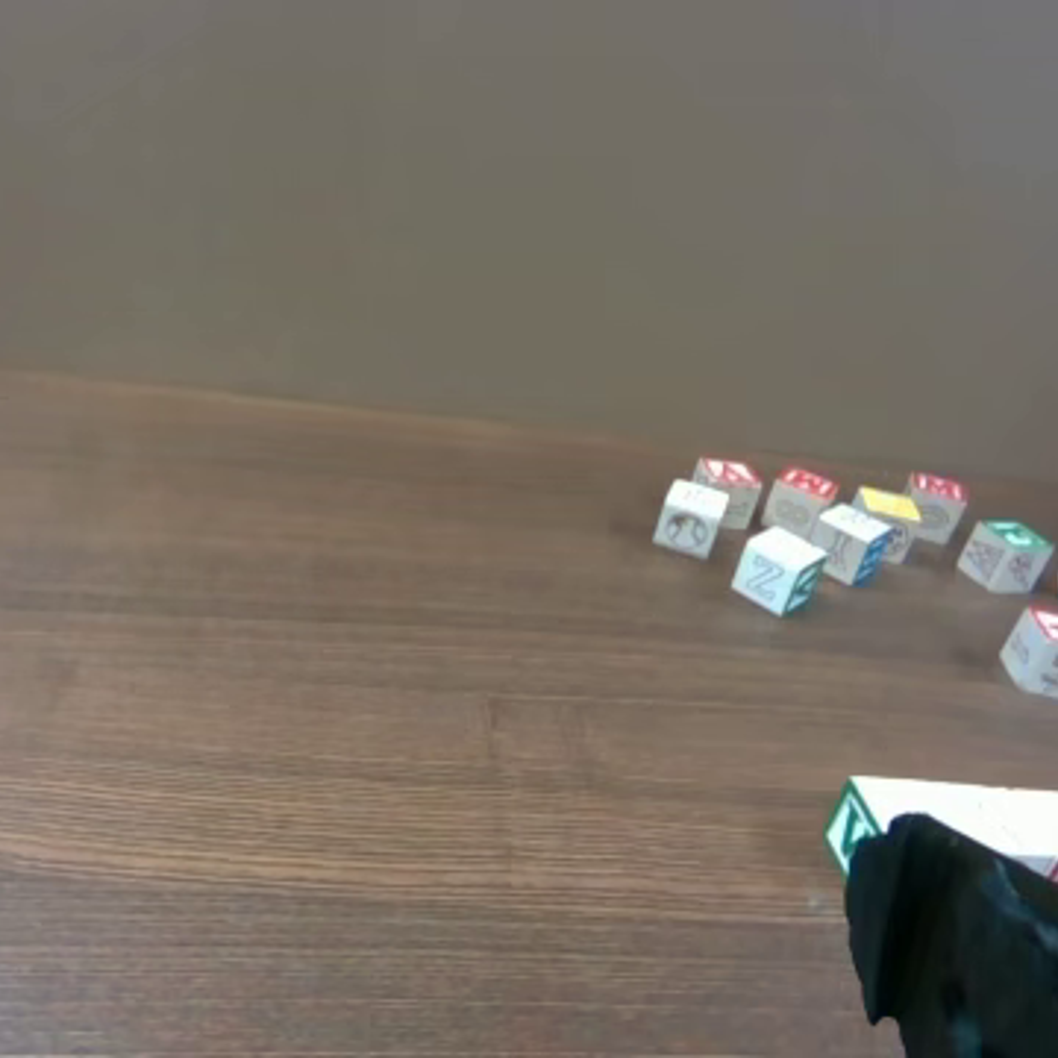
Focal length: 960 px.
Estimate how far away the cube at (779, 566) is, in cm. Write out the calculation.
True size ≈ 3.8 cm
Endpoints: (759, 604), (796, 537)
Apparent size = √((796 − 759)² + (604 − 537)²) = 77 px
Depth = focal length × true size ÷ apparent size = 960 × 3.8 ÷ 77 = 47.4 cm
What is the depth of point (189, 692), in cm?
36.8
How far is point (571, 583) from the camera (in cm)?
47.5
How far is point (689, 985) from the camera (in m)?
0.287
